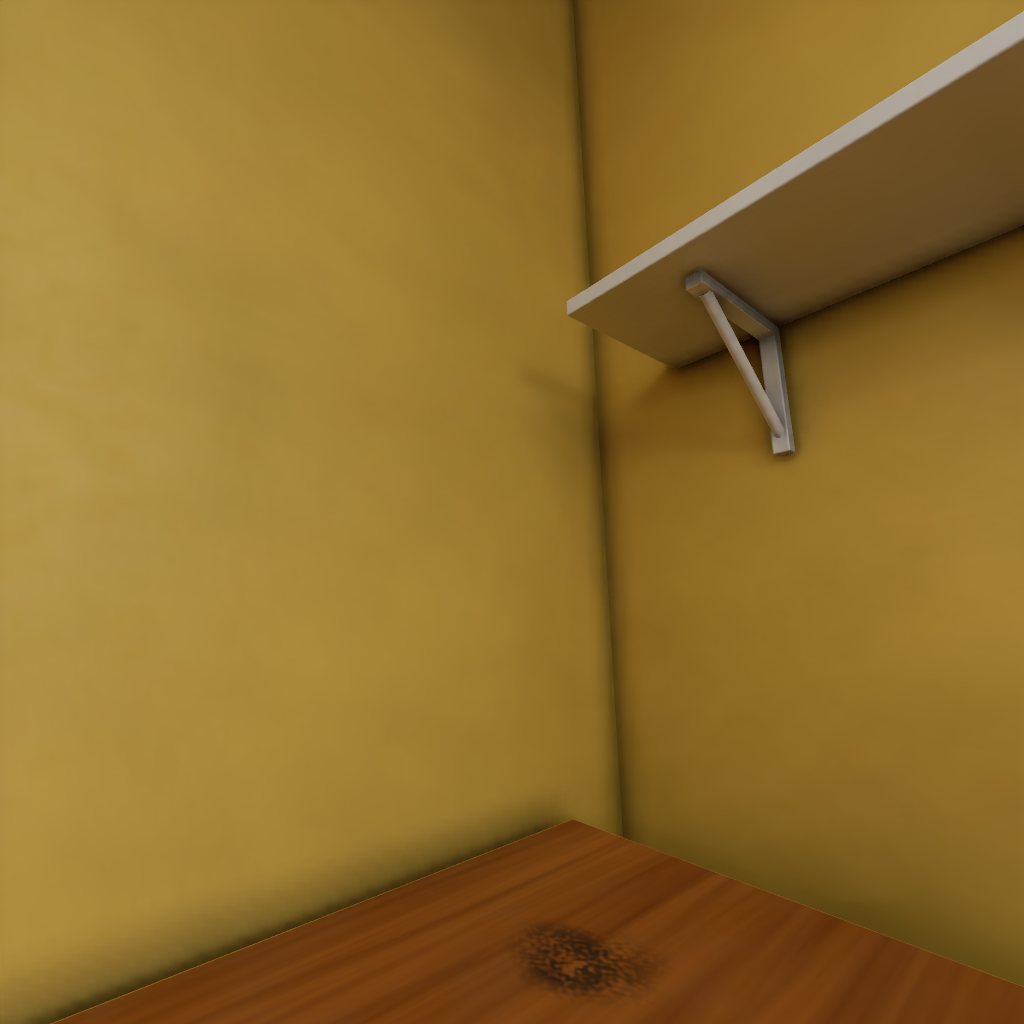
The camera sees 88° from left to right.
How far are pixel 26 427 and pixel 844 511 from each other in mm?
666

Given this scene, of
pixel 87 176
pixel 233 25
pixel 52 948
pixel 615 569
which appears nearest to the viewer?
pixel 52 948

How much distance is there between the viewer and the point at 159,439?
40.0 centimetres

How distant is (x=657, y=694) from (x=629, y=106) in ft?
2.743

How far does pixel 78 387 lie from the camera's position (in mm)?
373

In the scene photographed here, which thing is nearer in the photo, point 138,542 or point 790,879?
point 138,542

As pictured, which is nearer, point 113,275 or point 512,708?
point 113,275

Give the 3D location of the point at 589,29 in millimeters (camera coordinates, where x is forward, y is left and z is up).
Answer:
(865, -128, 797)

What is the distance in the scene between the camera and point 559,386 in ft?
2.350

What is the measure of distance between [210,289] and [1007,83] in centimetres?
56.7

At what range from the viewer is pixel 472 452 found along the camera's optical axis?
1.961ft

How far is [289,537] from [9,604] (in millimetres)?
178

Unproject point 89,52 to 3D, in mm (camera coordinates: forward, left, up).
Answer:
(412, 332, 361)

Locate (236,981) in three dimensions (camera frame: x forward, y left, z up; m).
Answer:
(0.330, 0.174, -0.296)

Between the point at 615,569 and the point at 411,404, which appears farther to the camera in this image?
the point at 615,569

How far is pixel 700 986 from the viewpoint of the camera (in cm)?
31.5

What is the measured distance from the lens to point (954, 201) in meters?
0.400

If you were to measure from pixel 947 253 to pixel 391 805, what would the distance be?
69.3 cm

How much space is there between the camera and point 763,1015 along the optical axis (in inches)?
11.48

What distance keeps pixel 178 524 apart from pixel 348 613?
154 millimetres

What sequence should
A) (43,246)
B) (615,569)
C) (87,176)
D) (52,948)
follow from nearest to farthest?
(52,948), (43,246), (87,176), (615,569)

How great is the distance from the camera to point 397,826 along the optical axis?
0.471 m

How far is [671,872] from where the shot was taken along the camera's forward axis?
45.3cm
